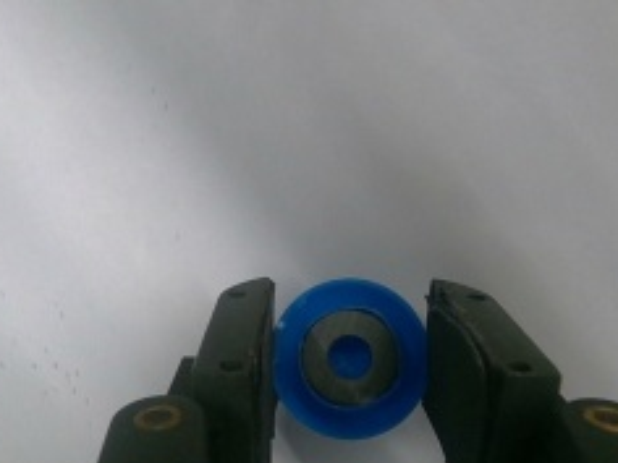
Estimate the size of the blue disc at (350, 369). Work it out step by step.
Physical size ≈ 2.5 cm
Endpoints: (350, 278), (350, 438)
Size in pixels = 438 - 278 = 160 px
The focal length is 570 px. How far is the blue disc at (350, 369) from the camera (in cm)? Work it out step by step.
Distance = focal length · physical size / size in pixels = 570 · 2.5 / 160 = 8.9 cm
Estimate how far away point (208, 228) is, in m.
0.12
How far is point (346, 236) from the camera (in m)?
0.13
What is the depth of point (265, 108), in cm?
13.0
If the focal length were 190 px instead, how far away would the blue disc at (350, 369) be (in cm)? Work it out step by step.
Distance = focal length · physical size / size in pixels = 190 · 2.5 / 160 = 3.0 cm
